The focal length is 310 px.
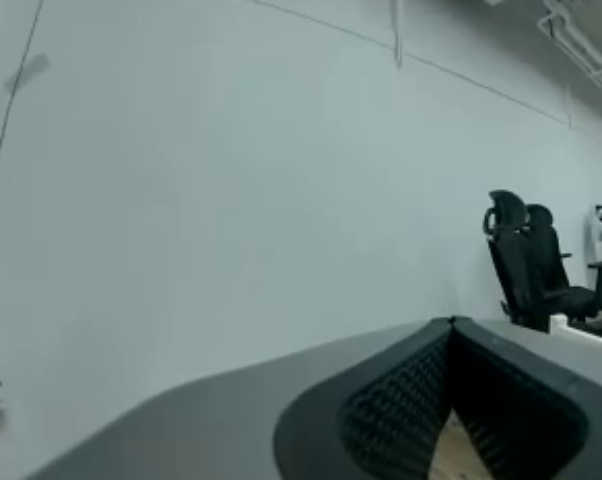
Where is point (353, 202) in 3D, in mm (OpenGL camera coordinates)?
(232, 167, -1439)

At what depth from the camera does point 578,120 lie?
90.94 inches

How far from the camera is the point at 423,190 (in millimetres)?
1572

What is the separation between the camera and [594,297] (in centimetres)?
132.9

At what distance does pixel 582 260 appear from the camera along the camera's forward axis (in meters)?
2.232

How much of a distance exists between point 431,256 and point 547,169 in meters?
1.586

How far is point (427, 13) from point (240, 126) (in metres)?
1.439

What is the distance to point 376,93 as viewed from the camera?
1465 millimetres

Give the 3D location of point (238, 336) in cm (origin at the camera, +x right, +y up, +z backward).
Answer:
(-24.6, -36.4, -128.0)

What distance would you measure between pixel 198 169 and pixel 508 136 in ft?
6.653

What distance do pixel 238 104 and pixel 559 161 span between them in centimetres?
274.2

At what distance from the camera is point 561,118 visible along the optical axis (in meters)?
2.163

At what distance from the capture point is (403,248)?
5.016 ft

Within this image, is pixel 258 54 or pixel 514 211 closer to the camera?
pixel 514 211

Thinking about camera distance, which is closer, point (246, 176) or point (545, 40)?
point (246, 176)

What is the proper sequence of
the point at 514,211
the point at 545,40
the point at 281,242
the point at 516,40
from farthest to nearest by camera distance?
the point at 545,40, the point at 516,40, the point at 281,242, the point at 514,211

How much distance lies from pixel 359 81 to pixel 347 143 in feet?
1.130

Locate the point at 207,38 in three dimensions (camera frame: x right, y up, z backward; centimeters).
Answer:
(-44.5, 78.4, -119.9)

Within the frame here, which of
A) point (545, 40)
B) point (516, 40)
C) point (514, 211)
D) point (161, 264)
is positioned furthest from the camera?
point (545, 40)

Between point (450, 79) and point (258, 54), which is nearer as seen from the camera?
point (258, 54)

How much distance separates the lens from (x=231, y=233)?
1.272m

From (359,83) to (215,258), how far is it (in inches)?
40.64

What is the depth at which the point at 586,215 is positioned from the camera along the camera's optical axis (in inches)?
90.36
